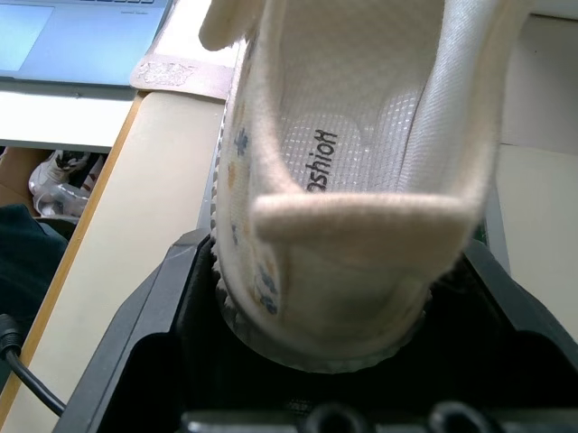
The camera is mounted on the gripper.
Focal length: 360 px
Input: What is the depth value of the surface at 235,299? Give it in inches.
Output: Depth: 2.6 inches.
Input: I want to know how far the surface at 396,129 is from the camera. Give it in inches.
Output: About 3.2 inches from the camera.
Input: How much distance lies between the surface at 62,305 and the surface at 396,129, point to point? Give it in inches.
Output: About 4.4 inches.
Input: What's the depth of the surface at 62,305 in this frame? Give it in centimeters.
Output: About 11.0 centimeters.
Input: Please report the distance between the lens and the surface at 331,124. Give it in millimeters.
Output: The camera is 87 millimeters from the surface at 331,124.
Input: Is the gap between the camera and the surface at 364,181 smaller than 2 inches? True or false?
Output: False
